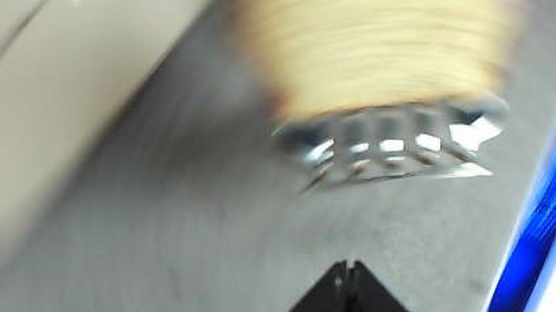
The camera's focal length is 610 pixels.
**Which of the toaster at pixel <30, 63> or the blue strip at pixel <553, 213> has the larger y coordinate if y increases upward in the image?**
the toaster

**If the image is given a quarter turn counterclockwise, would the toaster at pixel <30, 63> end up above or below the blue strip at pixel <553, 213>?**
below

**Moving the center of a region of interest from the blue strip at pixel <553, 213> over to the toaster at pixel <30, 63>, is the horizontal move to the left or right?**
left

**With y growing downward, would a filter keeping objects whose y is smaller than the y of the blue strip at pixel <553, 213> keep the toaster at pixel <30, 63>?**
yes

